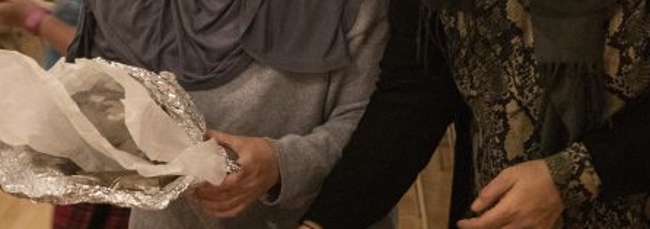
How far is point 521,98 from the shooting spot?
1.73 m

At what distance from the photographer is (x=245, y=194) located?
1.70 metres

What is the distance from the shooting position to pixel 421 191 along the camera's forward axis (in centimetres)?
409

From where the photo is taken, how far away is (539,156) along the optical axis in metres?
1.73

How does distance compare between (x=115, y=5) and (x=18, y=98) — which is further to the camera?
(x=115, y=5)

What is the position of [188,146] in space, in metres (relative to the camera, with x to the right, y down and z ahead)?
(-0.15, 0.03, 1.54)

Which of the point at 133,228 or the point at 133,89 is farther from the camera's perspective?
the point at 133,228

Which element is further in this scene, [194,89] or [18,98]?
[194,89]

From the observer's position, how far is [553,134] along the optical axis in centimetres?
171

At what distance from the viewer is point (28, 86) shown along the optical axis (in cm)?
150

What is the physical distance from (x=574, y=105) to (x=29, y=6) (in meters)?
1.30

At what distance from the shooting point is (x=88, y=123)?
1.50 metres

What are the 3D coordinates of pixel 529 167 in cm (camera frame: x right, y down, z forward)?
(23, 6, 164)

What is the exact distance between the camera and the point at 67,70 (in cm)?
156

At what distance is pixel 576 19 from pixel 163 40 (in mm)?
562

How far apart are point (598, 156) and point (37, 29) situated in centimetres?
126

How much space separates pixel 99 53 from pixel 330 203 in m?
0.42

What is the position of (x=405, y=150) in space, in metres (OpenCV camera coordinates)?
(0.10, 0.05, 1.78)

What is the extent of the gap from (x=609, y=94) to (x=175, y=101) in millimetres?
516

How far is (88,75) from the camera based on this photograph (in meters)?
1.56

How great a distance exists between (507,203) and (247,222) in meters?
0.40
